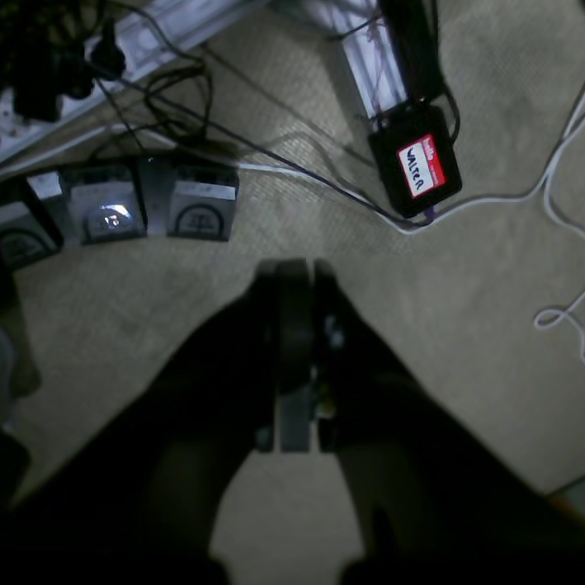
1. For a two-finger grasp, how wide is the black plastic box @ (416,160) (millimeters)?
102 millimeters.
